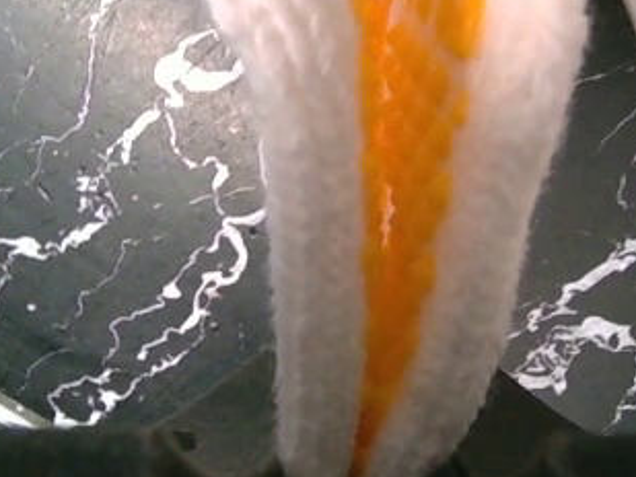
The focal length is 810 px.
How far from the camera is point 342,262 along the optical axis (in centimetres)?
7.7

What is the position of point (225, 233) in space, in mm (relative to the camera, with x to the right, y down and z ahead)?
(-34, -2, 304)

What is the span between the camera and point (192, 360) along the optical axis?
13.52 inches

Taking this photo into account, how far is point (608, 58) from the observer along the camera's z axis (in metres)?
0.247

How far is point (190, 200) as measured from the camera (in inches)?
11.72

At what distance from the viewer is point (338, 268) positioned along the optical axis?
77 millimetres

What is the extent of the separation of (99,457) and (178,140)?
0.843ft

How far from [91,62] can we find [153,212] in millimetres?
60

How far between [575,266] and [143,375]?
7.24 inches

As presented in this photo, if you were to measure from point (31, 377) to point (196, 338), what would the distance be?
0.080 meters

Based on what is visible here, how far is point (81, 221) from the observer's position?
31.0 centimetres

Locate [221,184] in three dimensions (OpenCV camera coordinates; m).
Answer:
(-0.034, -0.020, 0.292)

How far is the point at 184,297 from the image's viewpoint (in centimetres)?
32.4

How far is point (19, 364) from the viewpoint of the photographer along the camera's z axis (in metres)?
0.357

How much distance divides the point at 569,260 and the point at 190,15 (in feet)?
0.519

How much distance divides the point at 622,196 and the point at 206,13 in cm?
15.4

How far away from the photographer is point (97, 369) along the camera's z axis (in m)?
0.353

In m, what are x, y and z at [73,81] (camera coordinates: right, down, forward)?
(-0.082, -0.053, 0.276)
